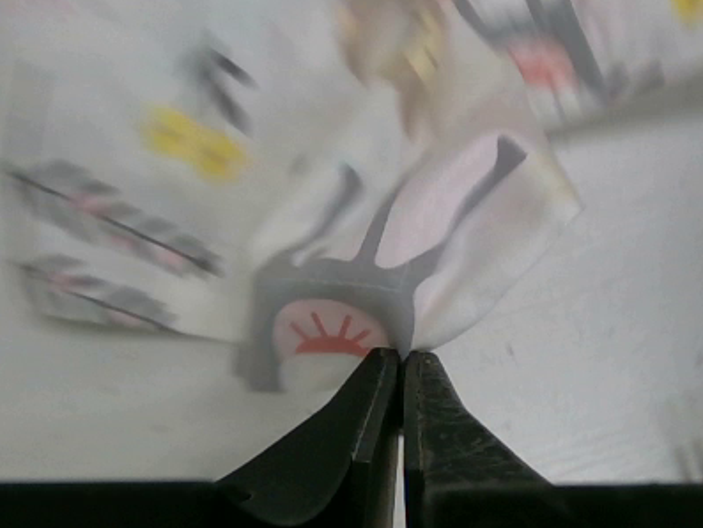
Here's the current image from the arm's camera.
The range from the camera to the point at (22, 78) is 0.218 m.
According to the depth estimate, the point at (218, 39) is 0.217 m from the camera.
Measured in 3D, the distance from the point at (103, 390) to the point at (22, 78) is 0.097 m.
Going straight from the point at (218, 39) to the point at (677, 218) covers 0.157 m.
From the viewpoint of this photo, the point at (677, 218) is 0.219 m away.
